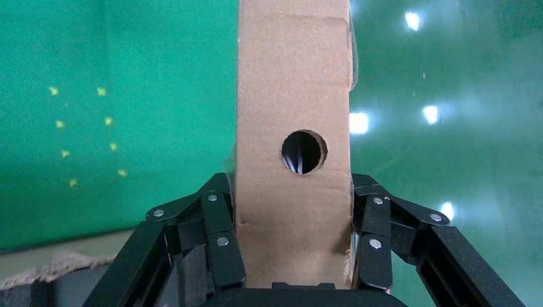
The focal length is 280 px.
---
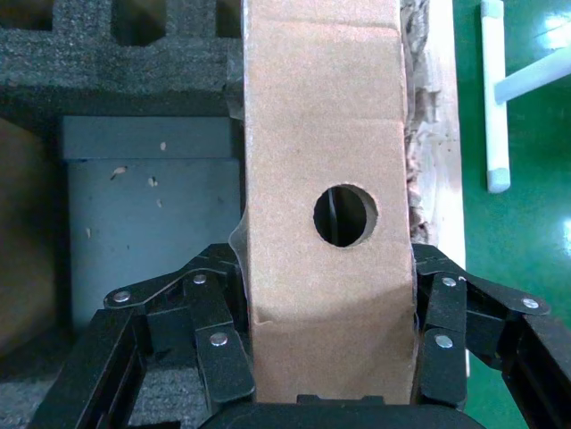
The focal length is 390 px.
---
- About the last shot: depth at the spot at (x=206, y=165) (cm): 40
